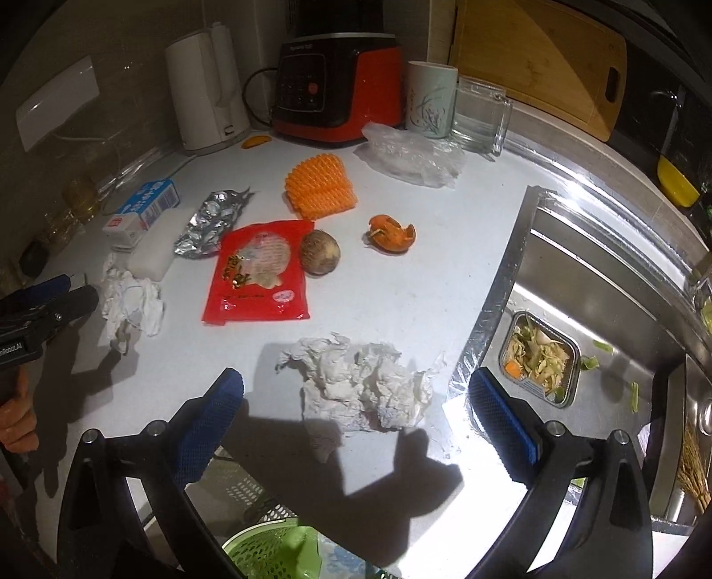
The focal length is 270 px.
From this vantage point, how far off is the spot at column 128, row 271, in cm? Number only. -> 22.4
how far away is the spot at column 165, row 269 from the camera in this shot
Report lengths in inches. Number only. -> 9.3
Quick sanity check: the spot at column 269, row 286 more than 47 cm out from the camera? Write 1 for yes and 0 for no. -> 0
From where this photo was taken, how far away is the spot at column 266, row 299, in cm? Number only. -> 20.8
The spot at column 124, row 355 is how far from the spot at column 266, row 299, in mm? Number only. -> 151
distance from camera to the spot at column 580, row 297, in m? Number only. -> 0.373
